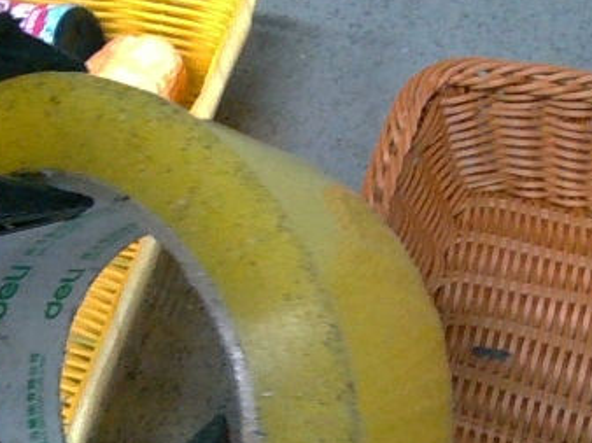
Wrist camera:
(1) how far away is point (112, 196) from the camera in this shot
Solution: About 10.6 cm
(2) How long would a straight line from point (293, 174) to point (112, 196) be?
Solution: About 2.7 cm
(3) Find the distance between point (76, 2) and point (465, 205).
Solution: About 24.2 cm
(4) Depth reading at point (76, 2)?
Solution: About 40.6 cm
(5) Please give distance of point (459, 67) from point (186, 244).
Solution: About 24.2 cm
